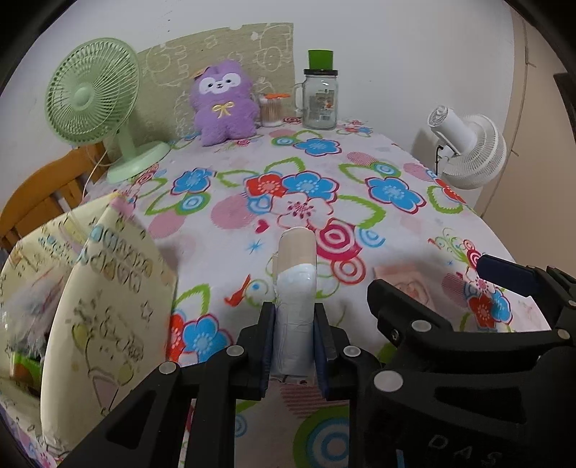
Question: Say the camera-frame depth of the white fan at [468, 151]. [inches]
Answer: 18.2

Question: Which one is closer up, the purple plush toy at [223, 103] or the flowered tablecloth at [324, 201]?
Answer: flowered tablecloth

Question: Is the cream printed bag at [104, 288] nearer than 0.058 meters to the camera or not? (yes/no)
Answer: No

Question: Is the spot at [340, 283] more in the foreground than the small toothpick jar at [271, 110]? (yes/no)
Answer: Yes

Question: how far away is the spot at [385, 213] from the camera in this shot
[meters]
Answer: 0.228

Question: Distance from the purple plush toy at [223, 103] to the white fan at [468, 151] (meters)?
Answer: 0.693

